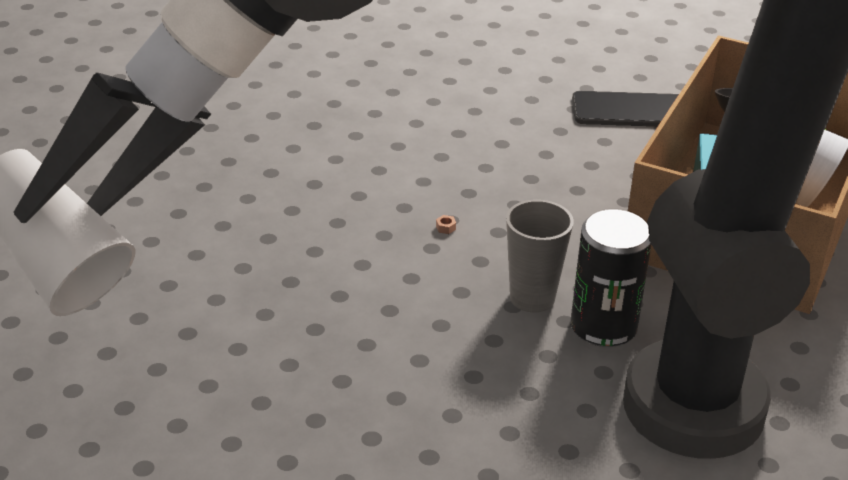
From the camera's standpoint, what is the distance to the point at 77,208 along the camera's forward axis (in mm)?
866

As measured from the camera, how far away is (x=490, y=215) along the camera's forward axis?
1.400 m

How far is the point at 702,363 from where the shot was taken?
3.562 ft

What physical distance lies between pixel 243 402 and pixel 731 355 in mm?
437

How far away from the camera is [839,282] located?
1.320 metres

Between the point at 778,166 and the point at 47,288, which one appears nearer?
the point at 47,288

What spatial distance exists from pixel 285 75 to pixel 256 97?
2.50 inches

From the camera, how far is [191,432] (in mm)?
1133

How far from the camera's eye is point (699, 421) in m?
1.108

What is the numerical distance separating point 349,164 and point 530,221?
0.292 meters

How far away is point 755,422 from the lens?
1112 mm

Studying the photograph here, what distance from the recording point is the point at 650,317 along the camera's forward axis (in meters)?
1.270

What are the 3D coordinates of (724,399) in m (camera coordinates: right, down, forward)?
(0.262, 0.139, 1.113)

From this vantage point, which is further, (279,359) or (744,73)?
(279,359)

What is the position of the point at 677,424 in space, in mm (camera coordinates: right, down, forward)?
(220, 160, 1105)

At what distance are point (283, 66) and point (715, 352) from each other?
783mm

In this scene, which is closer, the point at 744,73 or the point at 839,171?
the point at 744,73
